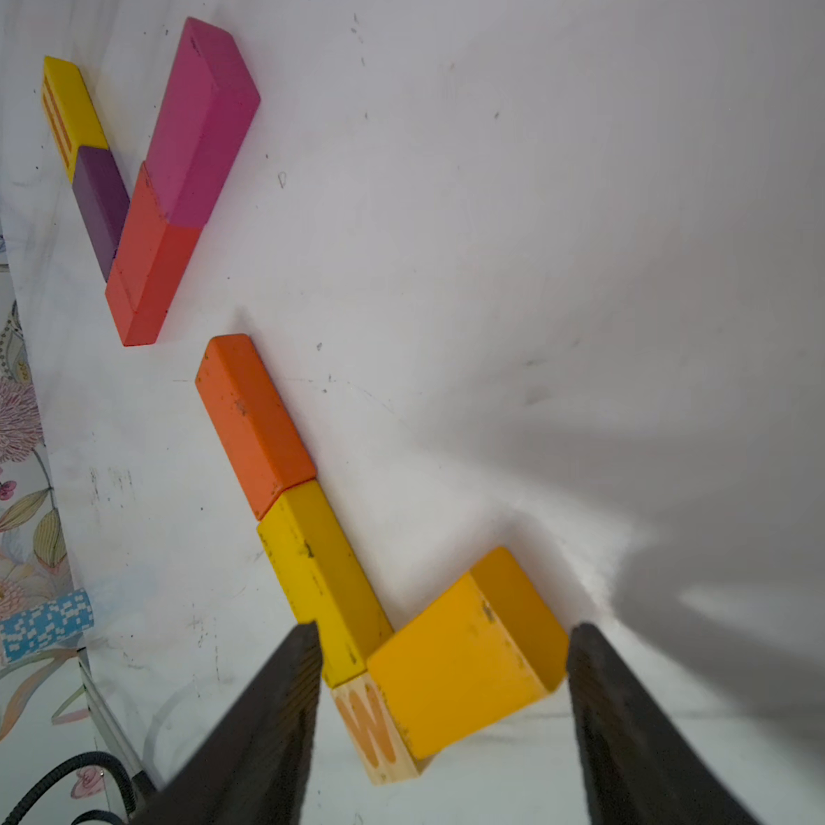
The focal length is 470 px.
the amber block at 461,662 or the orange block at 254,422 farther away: orange block
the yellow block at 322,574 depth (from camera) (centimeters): 15
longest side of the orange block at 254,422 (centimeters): 6
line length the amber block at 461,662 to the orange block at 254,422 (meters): 0.10
